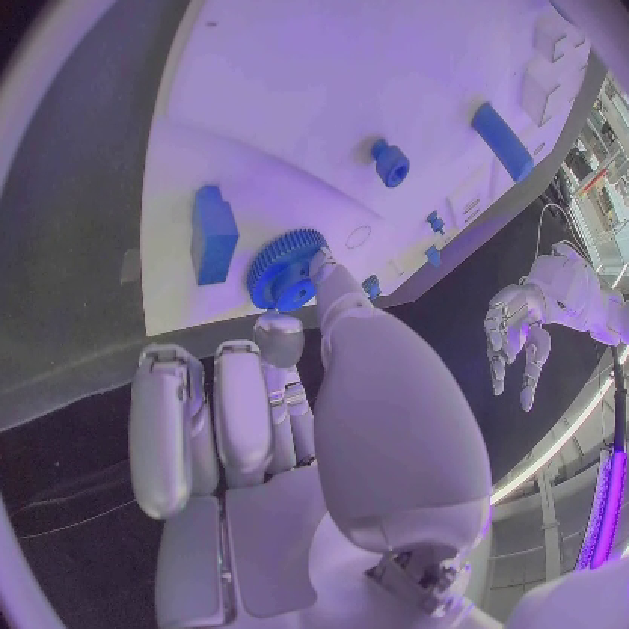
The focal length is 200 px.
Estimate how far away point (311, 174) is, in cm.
8.4
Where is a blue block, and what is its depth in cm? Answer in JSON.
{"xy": [216, 234], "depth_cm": 5.5}
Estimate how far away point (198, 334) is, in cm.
15.3
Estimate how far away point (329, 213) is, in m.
0.119
